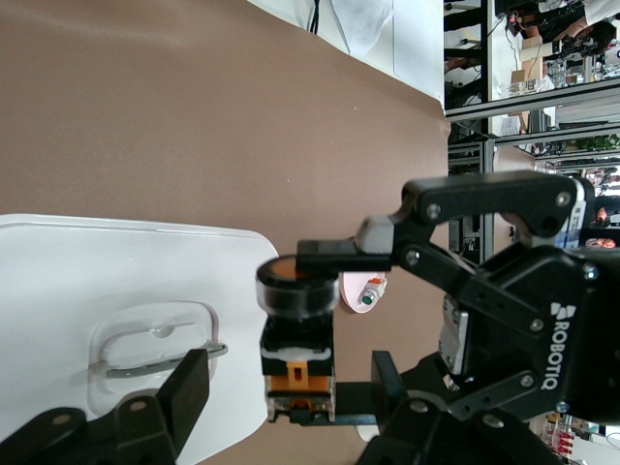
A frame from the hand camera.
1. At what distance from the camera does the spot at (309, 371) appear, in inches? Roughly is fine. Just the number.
6
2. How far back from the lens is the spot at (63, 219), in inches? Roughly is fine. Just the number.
11
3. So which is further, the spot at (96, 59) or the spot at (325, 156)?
spot at (325, 156)
